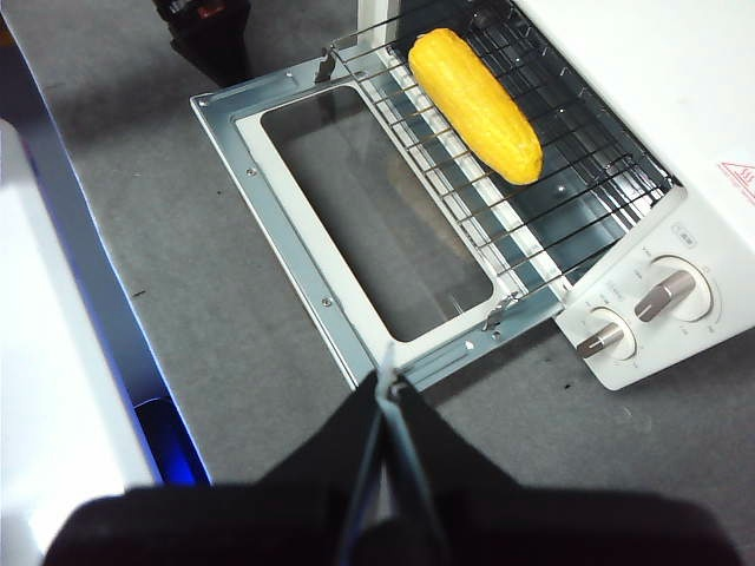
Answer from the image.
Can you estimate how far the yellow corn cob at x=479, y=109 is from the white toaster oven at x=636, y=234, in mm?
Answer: 137 mm
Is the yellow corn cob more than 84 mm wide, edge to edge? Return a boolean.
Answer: false
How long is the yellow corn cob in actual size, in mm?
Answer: 128 mm
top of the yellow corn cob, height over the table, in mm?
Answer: 123 mm
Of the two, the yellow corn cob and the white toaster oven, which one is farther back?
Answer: the yellow corn cob
